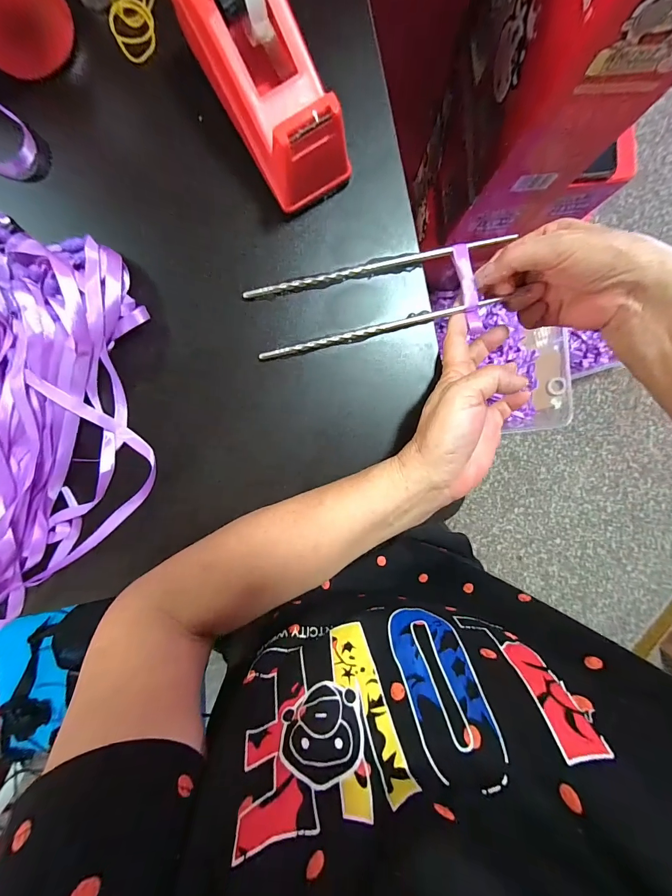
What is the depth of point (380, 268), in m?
0.288
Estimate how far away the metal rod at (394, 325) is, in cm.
29.6
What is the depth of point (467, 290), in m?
0.290
